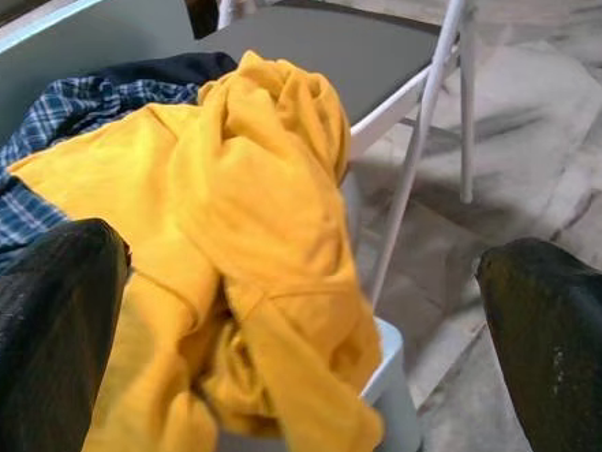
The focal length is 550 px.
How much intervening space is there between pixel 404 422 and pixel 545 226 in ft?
1.870

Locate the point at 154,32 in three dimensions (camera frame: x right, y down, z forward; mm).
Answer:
(-151, -200, 578)

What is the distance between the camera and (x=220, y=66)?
1.557ft

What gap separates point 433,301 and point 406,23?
48.7cm

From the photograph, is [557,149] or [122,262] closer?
[122,262]

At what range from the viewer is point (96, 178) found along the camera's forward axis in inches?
14.28

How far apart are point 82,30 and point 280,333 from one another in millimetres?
397

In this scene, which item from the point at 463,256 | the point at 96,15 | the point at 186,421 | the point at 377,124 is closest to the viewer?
the point at 186,421

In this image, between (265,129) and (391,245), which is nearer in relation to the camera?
(265,129)

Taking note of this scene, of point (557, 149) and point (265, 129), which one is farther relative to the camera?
point (557, 149)

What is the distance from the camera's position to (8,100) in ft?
1.623

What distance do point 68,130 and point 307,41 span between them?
549 mm

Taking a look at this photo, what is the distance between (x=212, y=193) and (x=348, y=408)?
0.140 meters

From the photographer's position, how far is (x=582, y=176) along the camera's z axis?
122.0cm

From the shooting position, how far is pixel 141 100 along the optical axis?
467mm

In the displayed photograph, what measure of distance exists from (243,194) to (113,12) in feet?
1.095

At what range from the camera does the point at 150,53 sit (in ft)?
1.902

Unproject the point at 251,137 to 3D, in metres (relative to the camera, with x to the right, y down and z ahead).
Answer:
(-0.031, -0.056, 0.353)

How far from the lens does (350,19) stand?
0.956m

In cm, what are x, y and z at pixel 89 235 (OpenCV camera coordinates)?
(-3.5, 0.2, 9.0)

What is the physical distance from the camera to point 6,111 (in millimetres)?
495

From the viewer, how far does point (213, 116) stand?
36.8cm

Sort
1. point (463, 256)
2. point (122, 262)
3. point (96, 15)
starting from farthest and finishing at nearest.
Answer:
point (463, 256)
point (96, 15)
point (122, 262)
